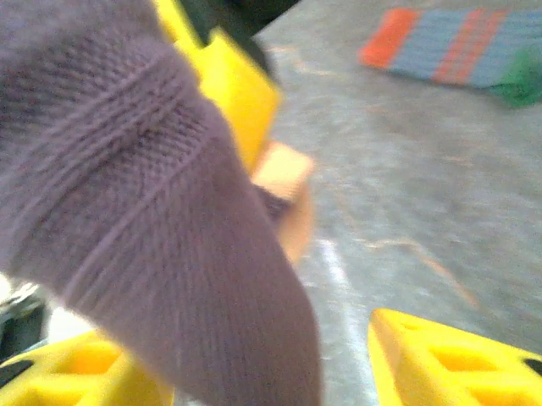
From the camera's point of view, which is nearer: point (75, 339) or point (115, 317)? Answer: point (115, 317)
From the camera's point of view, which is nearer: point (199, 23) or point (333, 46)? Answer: point (199, 23)
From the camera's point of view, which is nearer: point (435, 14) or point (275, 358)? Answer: point (275, 358)
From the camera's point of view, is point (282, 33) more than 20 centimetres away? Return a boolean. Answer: true
